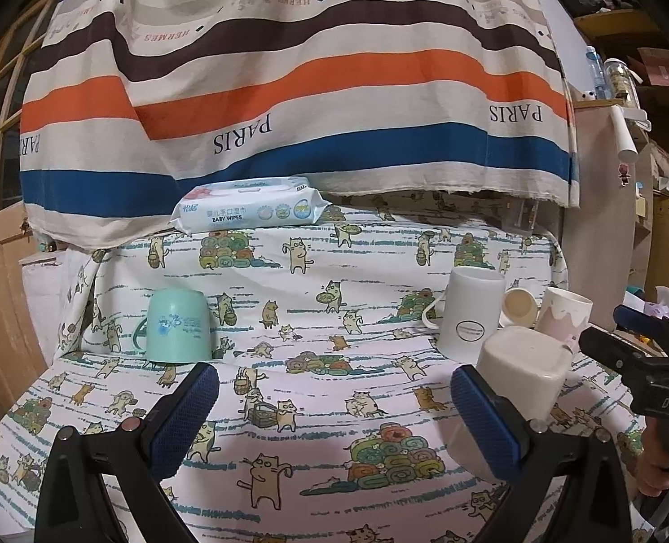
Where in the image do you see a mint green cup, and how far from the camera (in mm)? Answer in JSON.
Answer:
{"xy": [178, 326], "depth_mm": 282}

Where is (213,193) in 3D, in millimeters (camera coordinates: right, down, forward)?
(-168, -111, 351)

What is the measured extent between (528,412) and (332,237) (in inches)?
12.45

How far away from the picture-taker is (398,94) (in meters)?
0.37

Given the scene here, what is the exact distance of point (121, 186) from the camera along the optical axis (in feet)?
0.94

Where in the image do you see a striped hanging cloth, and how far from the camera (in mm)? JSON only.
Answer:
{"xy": [298, 98], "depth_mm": 377}

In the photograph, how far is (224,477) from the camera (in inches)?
5.88

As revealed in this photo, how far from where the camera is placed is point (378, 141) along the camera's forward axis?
406mm

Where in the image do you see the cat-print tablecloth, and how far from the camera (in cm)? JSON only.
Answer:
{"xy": [316, 435], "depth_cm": 20.2}

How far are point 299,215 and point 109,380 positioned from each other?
13.18 inches

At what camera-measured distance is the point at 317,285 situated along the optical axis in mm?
398

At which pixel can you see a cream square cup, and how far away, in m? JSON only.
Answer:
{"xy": [521, 372], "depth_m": 0.127}

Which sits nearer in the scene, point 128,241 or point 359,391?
point 359,391

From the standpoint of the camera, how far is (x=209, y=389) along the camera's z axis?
0.314ft

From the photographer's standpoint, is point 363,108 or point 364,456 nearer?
point 364,456

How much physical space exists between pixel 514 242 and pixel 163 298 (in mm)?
608

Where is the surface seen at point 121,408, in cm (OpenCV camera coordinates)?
(-22.4, 13.9, 19.8)

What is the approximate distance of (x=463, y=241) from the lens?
438 millimetres

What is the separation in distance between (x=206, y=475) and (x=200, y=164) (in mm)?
433

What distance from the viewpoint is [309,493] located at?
0.478ft

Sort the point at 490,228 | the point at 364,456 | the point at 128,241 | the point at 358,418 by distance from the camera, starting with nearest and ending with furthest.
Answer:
the point at 364,456, the point at 358,418, the point at 128,241, the point at 490,228
